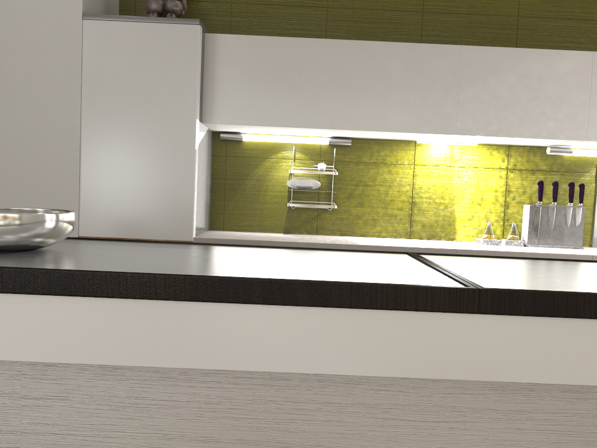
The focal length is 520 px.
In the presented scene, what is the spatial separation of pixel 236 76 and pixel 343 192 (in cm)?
85

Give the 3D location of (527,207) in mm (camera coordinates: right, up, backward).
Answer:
(1222, 89, -2761)

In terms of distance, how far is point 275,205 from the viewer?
2.88 metres

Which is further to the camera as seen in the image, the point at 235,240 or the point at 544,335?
the point at 235,240

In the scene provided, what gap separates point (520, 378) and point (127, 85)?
2.04m

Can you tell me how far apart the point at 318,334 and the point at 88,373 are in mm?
617

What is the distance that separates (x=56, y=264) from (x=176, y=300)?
31 cm

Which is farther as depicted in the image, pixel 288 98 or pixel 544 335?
pixel 288 98

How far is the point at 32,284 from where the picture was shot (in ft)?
3.49

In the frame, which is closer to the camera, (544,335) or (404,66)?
(544,335)

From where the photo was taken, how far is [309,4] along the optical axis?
281cm

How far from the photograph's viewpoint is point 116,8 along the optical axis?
2783 mm

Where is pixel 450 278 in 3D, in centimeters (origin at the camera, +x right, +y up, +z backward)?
(36, -13, -122)

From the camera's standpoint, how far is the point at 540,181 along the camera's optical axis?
2.72 metres

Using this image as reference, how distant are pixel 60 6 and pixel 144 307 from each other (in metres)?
1.89

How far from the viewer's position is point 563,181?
287 centimetres

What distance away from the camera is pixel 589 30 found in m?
2.83

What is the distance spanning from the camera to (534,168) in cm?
287

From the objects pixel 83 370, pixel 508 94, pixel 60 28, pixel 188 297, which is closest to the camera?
pixel 188 297

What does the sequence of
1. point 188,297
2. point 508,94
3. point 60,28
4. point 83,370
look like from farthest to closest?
point 508,94 > point 60,28 > point 83,370 > point 188,297

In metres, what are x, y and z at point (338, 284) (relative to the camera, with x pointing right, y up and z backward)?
(0.08, -0.12, -1.07)

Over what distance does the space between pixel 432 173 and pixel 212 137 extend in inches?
48.6

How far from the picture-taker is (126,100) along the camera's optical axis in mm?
2378
